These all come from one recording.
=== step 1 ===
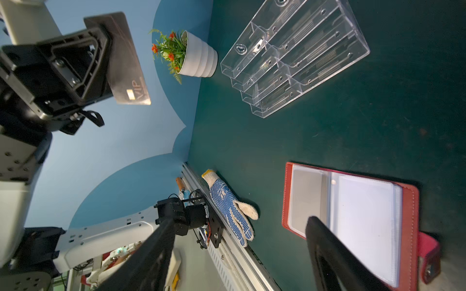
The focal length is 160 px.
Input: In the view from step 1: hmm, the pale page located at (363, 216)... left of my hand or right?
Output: right
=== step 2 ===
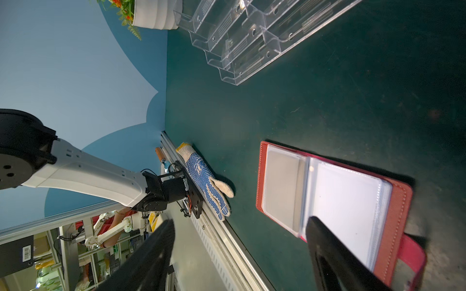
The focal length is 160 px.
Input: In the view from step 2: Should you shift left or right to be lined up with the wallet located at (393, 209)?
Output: right
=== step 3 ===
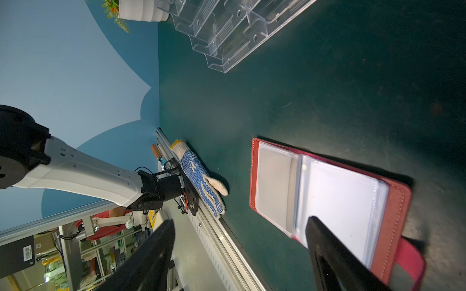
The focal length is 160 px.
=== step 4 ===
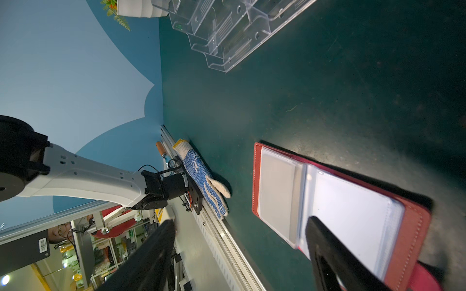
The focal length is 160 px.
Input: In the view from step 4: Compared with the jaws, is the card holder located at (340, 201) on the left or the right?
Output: right
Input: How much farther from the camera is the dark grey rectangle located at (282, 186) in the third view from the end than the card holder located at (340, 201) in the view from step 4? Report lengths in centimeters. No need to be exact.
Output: 8 centimetres
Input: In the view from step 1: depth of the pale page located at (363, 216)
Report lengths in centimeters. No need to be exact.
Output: roughly 19 centimetres
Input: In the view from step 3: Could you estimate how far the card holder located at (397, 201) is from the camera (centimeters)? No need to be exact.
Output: roughly 12 centimetres
